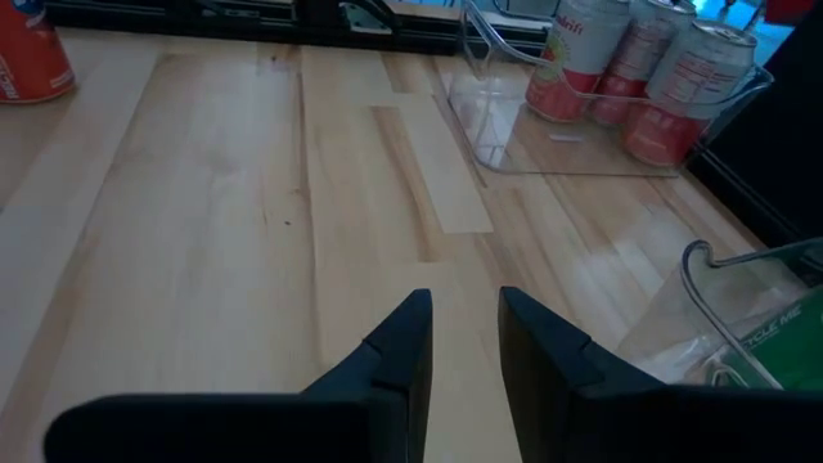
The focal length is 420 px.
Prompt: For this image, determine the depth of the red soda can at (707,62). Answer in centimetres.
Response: Close to 34.8 centimeters.

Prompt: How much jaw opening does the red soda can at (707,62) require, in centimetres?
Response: Probably around 6.7 centimeters.

